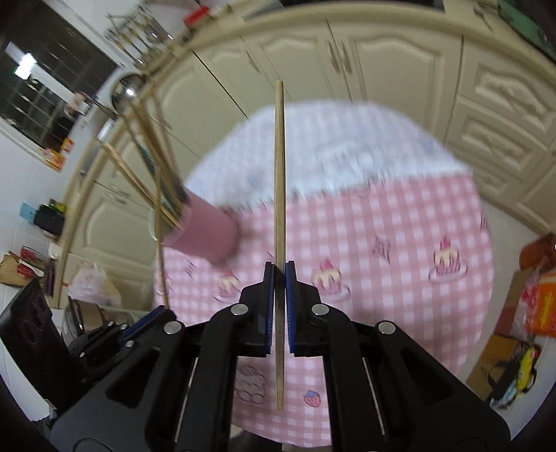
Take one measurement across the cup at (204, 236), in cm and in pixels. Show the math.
Actual size ≈ 7.6 cm
Endpoints: (195, 256), (218, 207)
Size in the image = √((218 - 195)² + (256 - 207)²) = 54 px
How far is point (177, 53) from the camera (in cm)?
83.4
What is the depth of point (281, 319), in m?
0.123
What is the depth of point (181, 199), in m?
0.259
